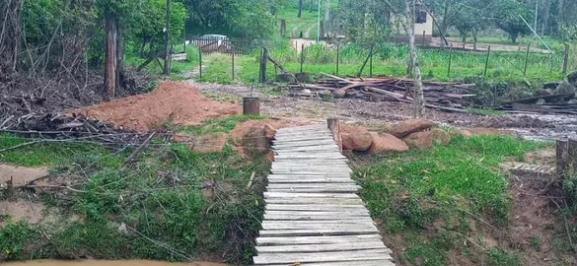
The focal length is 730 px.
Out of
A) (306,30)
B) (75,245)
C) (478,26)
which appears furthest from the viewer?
(306,30)

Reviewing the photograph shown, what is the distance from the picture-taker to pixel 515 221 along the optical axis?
10.0 metres

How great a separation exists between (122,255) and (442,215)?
440 centimetres

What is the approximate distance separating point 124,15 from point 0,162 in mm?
4647

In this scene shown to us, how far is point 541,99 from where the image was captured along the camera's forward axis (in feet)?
60.6

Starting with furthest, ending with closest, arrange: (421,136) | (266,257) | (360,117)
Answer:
(360,117) > (421,136) > (266,257)

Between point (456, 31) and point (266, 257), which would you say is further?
point (456, 31)

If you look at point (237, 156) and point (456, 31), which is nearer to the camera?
point (237, 156)

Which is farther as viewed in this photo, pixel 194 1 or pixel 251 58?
pixel 194 1

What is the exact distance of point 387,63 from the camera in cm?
2523

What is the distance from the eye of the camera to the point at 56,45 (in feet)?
54.4

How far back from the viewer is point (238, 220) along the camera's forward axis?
10003 mm

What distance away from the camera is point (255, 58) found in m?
26.9

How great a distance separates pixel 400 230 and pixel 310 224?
2919mm

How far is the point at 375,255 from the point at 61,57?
38.9 feet

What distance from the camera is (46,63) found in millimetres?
16052

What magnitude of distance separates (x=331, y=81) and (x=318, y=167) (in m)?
11.0

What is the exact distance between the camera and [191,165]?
11.0 metres

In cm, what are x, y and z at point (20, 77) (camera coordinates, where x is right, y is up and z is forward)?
(-529, 109, 1482)

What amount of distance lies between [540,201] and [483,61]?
55.7 ft

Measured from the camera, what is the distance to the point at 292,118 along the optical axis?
545 inches

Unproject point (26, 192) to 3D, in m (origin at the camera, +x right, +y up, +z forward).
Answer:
(-3.70, -0.85, 10.53)

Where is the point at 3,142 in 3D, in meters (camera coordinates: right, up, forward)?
(-4.49, -0.16, 11.83)
